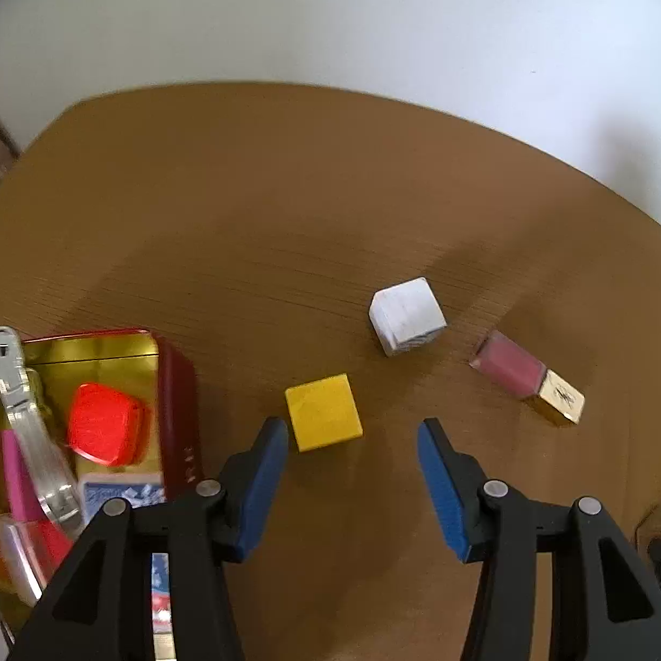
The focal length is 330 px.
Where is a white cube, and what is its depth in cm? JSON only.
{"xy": [407, 315], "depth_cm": 19.0}
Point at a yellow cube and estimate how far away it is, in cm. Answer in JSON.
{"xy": [325, 414], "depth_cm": 16.8}
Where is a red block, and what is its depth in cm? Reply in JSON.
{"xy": [107, 424], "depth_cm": 15.1}
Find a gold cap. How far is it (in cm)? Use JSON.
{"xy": [561, 397], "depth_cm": 19.0}
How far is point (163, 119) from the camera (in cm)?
28.2
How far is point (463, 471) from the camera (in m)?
0.085
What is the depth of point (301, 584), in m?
0.159
